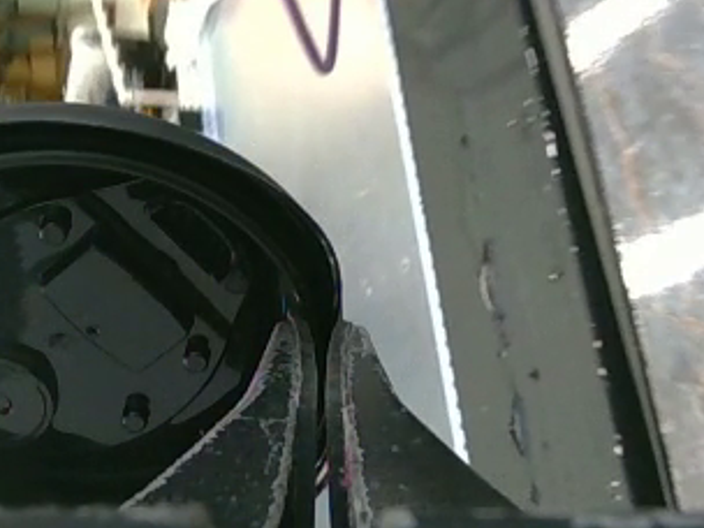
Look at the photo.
Prompt: which one closer to camera, the spot at (142, 401) or the spot at (670, 357)?
Response: spot at (142, 401)

Prompt: What is the direct line distance between the spot at (668, 320) and the spot at (357, 485), in inches? Leave out the unit.
Response: 11.5

Prompt: What distance separates the spot at (357, 485) from the camera, in inches? Leave out the unit.
Response: 3.4

Prompt: How far away does the spot at (533, 165) sit from the point where this was shot, in inches? Leave out the unit.
Response: 16.6

Prompt: The spot at (142, 401) is how far from the spot at (670, 357), in inches? Leave out the unit.
Response: 9.8

Prompt: the depth at the spot at (621, 457), in inches? Leave out the unit.
Response: 14.9

Prompt: What distance separates the spot at (107, 290) from the camera, in inches? Leave out the unit.
Response: 5.9

Prompt: From this vantage point, how far off is the spot at (668, 320), in inches? Leave out the unit.
Response: 13.8

